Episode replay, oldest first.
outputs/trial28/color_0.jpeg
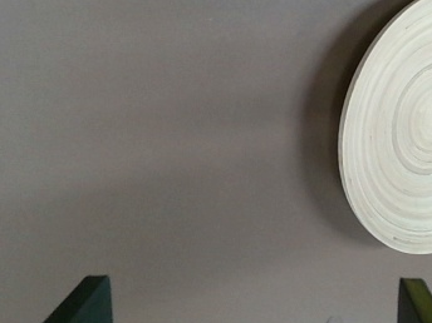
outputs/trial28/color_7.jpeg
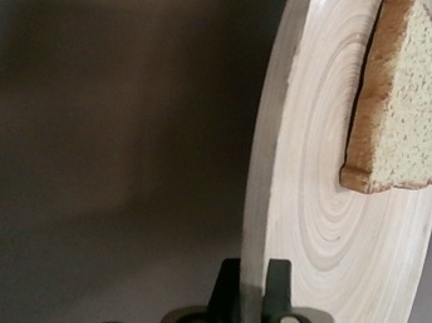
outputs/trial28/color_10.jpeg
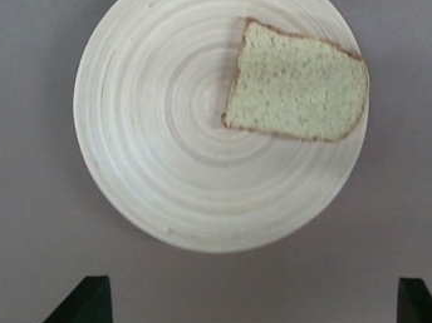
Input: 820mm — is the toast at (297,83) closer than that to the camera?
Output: yes
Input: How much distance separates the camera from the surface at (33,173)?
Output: approx. 521mm
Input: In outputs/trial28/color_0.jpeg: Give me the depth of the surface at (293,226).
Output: approx. 512mm
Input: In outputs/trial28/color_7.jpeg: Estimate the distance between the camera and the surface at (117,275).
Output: approx. 216mm
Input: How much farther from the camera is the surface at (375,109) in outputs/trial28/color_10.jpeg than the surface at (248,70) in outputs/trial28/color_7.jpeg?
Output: 315mm
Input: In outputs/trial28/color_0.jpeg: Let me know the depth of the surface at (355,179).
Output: approx. 475mm
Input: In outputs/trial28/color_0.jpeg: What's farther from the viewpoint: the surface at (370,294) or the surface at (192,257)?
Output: the surface at (370,294)
